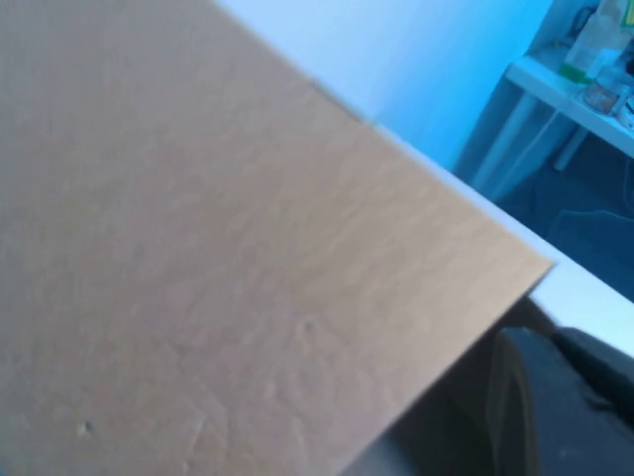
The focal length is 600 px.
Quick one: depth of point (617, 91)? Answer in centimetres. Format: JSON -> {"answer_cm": 114.2}
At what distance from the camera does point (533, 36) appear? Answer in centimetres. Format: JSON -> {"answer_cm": 117.7}
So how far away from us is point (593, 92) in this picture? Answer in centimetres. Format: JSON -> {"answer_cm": 116.1}
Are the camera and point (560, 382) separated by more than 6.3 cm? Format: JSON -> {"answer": true}
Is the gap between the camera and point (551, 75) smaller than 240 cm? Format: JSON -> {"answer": true}
